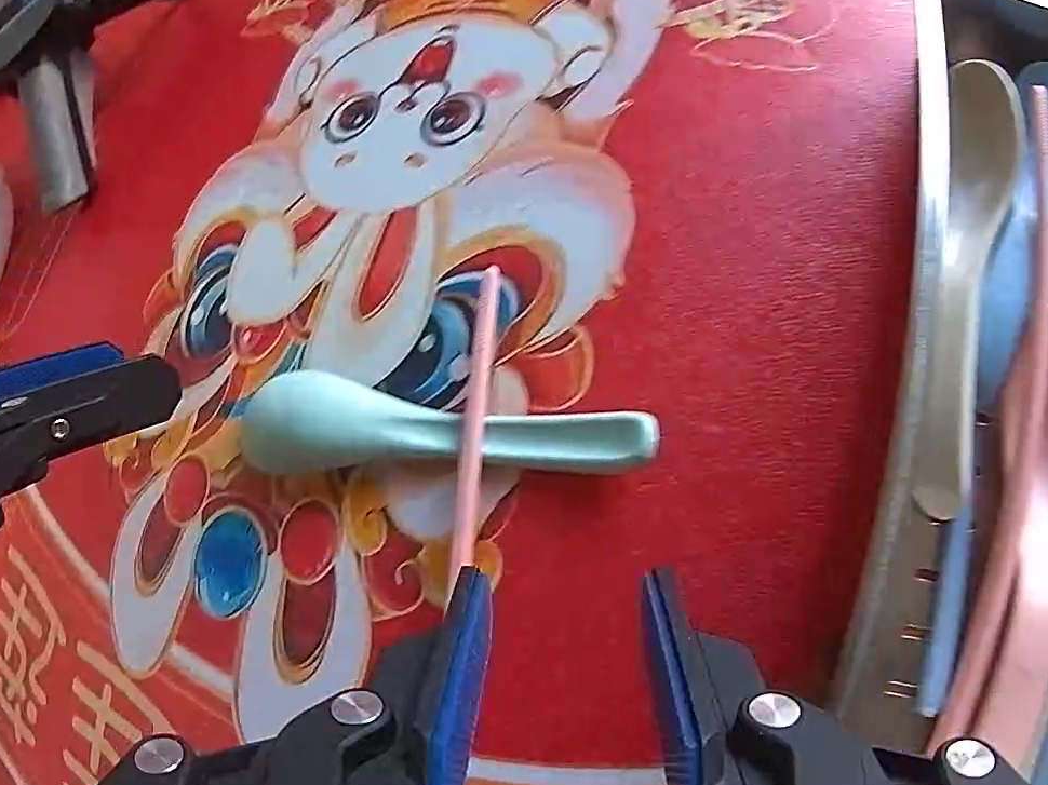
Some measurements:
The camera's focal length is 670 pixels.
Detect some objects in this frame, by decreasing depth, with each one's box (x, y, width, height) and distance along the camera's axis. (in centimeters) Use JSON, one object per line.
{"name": "mint green spoon", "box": [240, 369, 420, 106], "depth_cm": 19.9}
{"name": "beige spoon", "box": [913, 60, 113, 462], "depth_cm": 16.4}

